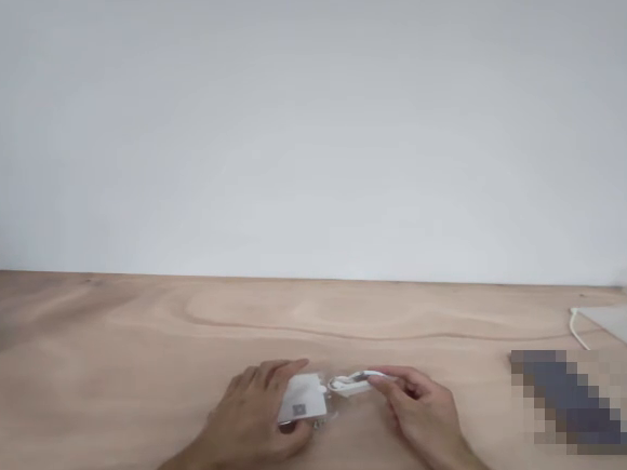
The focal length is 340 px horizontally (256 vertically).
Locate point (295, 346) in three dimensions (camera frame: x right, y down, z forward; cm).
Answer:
(-2.5, 21.6, 47.3)

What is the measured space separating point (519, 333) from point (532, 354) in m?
0.084

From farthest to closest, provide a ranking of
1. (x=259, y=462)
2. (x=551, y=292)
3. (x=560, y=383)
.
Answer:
(x=551, y=292) > (x=560, y=383) > (x=259, y=462)

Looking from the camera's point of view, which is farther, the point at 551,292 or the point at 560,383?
the point at 551,292

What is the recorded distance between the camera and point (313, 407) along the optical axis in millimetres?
355

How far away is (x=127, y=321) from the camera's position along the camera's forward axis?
521 mm

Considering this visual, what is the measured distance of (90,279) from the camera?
662 millimetres

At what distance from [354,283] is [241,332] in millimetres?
279

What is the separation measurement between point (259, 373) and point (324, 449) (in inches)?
4.71

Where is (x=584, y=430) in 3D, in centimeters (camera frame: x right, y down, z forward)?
(31.7, 30.3, 34.5)

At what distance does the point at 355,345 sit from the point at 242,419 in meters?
0.215

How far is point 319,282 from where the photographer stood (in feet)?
2.265

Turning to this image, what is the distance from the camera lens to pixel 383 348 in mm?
476

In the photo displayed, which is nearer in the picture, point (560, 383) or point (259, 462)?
point (259, 462)

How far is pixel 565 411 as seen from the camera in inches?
14.47

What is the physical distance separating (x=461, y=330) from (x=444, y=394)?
22.5 cm

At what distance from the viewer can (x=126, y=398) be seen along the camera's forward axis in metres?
0.389

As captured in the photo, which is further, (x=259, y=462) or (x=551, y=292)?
(x=551, y=292)

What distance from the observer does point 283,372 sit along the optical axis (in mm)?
348

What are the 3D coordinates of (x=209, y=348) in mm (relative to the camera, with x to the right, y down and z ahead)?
(-145, 213, 467)

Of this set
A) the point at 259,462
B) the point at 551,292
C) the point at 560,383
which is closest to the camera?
the point at 259,462

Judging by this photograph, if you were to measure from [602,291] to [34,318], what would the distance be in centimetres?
105.7

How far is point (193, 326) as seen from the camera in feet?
1.681
